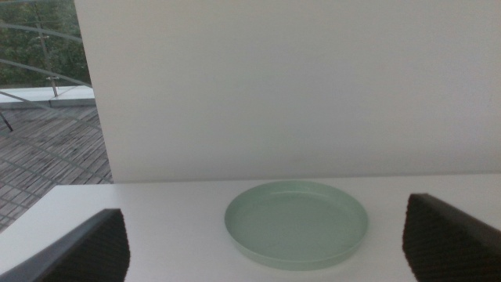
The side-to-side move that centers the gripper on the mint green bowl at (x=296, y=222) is 0.059 m right.
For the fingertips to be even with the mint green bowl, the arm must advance 0.309 m.
